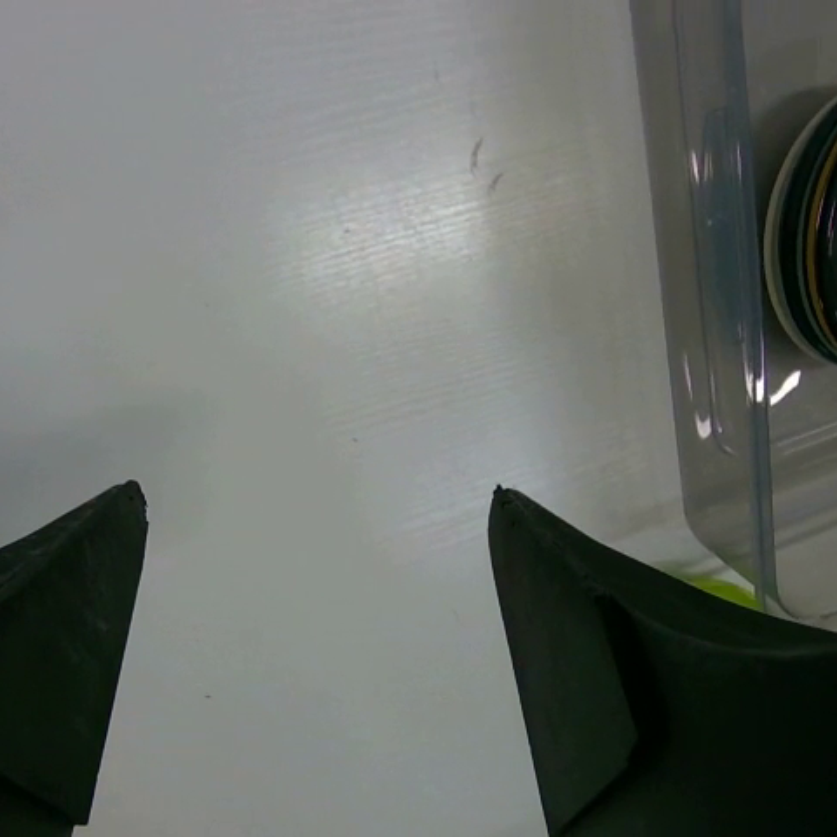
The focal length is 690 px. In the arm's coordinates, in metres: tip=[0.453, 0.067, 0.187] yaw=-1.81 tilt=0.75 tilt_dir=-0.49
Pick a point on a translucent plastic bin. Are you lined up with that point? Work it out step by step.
Translucent plastic bin: at (789, 436)
Going straight down, the gripper lands at: (250, 404)
Error right in the image: about 0.321 m
Error up in the image: about -0.033 m
Image right, in the arm's axes = (cos(yaw), sin(yaw)) = (cos(-1.81), sin(-1.81)) = (-0.237, -0.972)
Image up, in the arm's axes = (-sin(yaw), cos(yaw)) = (0.972, -0.237)
Move = error right * image right + error up * image up = 0.321 * (-0.237, -0.972) + (-0.033) * (0.972, -0.237) = (-0.108, -0.304) m
New position = tip + move = (0.453, 0.067) + (-0.108, -0.304) = (0.345, -0.237) m
Distance to move = sqrt((-0.108)^2 + (-0.304)^2) = 0.323 m
Lined up (within 0.02 m)? 0.323 >= 0.02, so no
